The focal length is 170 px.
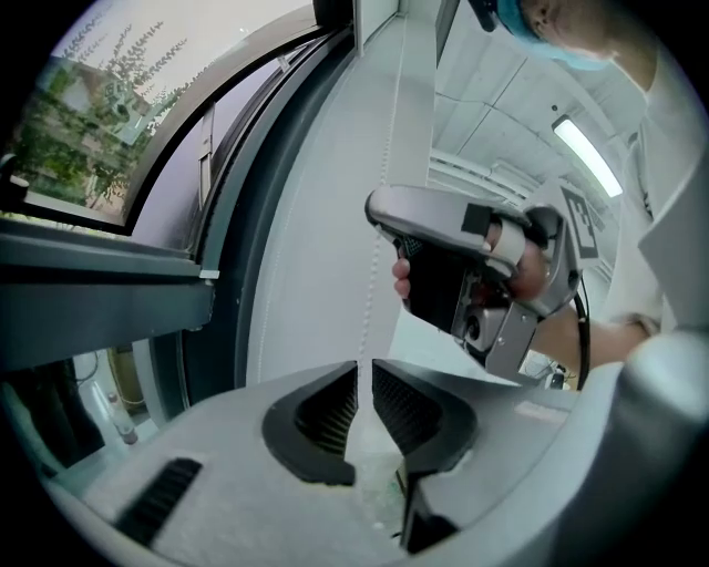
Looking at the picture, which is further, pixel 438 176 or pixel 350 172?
pixel 438 176

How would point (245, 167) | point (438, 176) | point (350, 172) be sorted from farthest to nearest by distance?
1. point (438, 176)
2. point (350, 172)
3. point (245, 167)

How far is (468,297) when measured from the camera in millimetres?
113

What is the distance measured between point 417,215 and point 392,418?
12.1 centimetres

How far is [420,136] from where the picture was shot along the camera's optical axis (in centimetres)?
23.9

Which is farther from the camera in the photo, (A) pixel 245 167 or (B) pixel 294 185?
(B) pixel 294 185

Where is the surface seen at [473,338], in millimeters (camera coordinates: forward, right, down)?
(94, 76, 37)

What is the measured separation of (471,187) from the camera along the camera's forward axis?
5.099 ft

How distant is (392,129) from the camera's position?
0.793ft

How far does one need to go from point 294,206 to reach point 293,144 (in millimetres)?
109

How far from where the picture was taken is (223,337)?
21.4 cm

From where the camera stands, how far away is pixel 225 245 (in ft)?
0.693

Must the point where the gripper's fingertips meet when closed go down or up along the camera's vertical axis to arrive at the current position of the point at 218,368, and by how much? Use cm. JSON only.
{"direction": "down", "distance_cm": 9.2}

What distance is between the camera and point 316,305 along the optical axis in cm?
24.4

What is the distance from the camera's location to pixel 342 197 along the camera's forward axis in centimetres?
24.5

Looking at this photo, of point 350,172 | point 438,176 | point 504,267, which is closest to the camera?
point 504,267

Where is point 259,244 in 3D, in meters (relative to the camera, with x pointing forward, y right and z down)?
(0.229, -0.148, -0.058)

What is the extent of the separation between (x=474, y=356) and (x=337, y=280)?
19.2 centimetres

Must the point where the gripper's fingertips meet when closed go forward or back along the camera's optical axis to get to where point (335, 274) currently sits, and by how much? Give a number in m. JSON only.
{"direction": "forward", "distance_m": 0.134}

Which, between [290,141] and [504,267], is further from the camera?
[290,141]

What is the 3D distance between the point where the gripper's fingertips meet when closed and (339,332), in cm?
13.8

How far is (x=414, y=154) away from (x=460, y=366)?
2122mm

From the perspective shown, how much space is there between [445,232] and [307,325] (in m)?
0.224

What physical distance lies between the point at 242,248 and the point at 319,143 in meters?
0.230

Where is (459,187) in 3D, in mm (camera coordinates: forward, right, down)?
(1620, 1186, -1108)

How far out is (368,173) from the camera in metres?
0.244

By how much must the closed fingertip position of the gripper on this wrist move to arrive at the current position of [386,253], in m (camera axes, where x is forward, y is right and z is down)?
(0.128, 0.033, -0.096)
